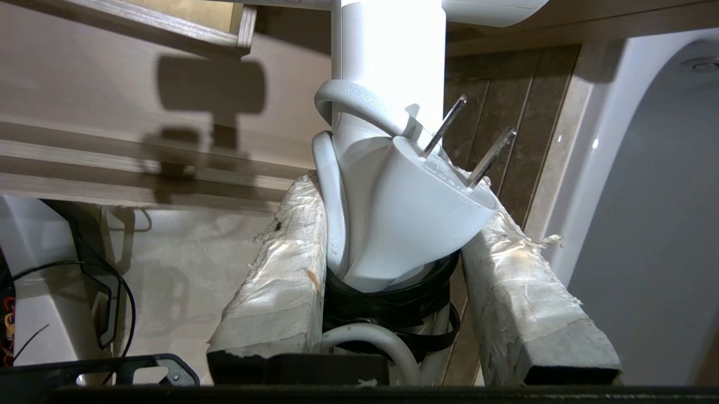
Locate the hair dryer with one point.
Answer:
[387,84]

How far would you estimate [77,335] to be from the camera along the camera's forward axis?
608 mm
